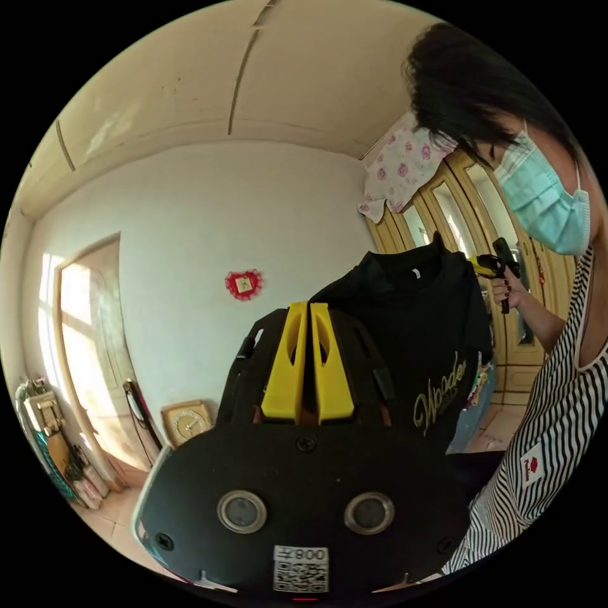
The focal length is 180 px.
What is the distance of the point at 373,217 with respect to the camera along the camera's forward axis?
1.784 meters

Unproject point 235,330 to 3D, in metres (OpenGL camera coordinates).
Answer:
(-0.555, -0.172, -1.309)

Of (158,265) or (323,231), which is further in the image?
(323,231)

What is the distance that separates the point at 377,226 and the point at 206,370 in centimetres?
219.5

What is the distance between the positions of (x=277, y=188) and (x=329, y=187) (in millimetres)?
647

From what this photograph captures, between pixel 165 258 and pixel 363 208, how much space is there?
2111mm

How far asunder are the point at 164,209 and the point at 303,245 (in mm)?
1370

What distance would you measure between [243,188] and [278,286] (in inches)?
41.51

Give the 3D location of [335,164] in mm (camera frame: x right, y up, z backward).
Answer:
(369, 1908, -1897)

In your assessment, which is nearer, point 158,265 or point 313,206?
point 158,265

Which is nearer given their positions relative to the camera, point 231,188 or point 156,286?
point 156,286

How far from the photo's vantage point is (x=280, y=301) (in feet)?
4.763

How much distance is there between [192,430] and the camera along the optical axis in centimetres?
104.8

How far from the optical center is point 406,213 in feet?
4.983

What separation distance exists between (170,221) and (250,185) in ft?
2.736

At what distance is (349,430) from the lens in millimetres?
50

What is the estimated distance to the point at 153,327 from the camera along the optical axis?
1.081m

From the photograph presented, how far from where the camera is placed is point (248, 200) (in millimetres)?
1441

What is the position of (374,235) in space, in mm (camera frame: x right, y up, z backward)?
(771, 835, -1867)

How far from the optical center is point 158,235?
3.709 feet

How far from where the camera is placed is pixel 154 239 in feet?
3.666
